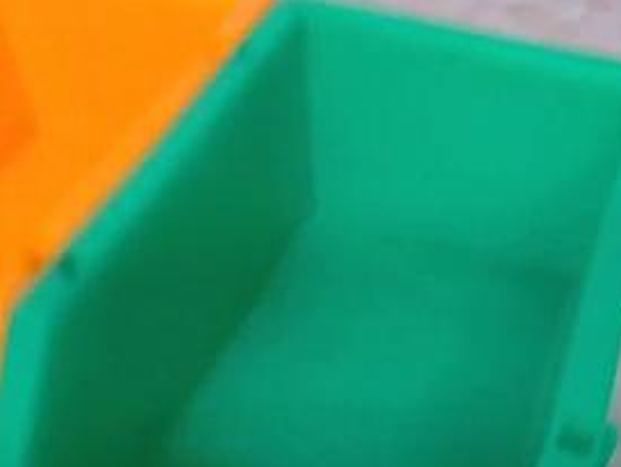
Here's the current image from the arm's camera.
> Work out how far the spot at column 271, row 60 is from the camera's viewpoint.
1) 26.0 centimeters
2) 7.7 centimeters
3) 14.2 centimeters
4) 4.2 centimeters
1) 26.0 centimeters
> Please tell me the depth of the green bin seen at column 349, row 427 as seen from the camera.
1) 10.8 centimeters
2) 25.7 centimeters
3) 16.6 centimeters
2) 25.7 centimeters
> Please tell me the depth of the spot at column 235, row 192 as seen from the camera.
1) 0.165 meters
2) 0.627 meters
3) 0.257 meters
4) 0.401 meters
3) 0.257 meters
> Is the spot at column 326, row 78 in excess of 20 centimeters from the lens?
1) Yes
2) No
1) Yes
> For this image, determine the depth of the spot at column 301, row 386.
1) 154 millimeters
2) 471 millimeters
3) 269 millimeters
3) 269 millimeters
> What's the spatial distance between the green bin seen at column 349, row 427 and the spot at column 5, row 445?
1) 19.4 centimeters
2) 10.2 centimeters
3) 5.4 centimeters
2) 10.2 centimeters
